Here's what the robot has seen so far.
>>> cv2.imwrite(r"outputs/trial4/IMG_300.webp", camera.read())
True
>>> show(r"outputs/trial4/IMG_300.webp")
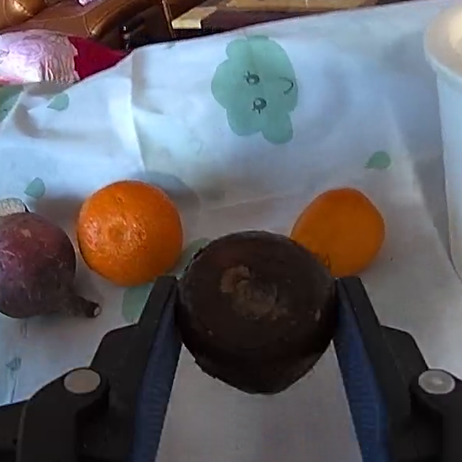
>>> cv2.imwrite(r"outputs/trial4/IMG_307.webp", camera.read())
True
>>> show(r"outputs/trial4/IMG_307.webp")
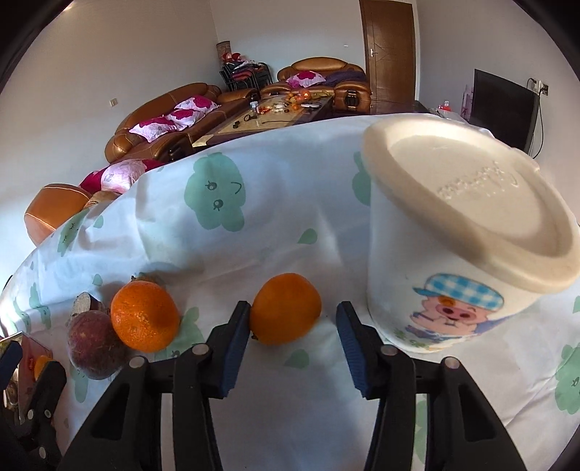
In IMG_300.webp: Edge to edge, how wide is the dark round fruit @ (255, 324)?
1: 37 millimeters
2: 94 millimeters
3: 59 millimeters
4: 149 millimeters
1
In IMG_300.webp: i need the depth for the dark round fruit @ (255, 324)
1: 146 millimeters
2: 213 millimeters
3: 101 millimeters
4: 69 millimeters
3
